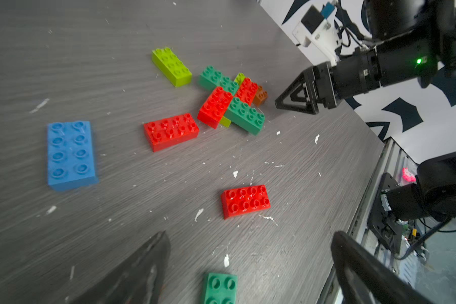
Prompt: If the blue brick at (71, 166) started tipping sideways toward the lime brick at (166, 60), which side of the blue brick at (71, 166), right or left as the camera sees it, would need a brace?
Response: right

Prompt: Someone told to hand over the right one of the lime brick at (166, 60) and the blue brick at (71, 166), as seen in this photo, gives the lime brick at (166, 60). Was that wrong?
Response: no

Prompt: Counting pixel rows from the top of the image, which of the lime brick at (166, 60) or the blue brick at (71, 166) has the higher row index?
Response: the blue brick

